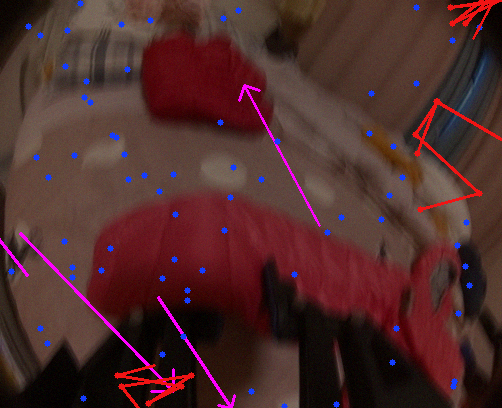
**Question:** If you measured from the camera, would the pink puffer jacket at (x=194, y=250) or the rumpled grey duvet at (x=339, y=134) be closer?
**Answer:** pink puffer jacket

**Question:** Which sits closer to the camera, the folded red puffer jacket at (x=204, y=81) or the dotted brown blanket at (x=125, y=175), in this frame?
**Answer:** dotted brown blanket

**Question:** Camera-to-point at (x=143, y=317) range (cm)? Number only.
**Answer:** 6.5

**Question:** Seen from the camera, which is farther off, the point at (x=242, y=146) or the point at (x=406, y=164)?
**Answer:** point at (x=406, y=164)

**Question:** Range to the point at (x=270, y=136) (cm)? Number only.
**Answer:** 39.2

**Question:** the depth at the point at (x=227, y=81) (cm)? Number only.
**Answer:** 32.9

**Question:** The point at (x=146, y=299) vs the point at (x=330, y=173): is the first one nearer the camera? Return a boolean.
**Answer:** True

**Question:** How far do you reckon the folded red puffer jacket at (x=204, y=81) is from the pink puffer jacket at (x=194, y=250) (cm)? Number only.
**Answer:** 32.5

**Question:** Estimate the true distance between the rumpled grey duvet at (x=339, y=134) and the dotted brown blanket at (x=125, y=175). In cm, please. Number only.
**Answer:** 54.9

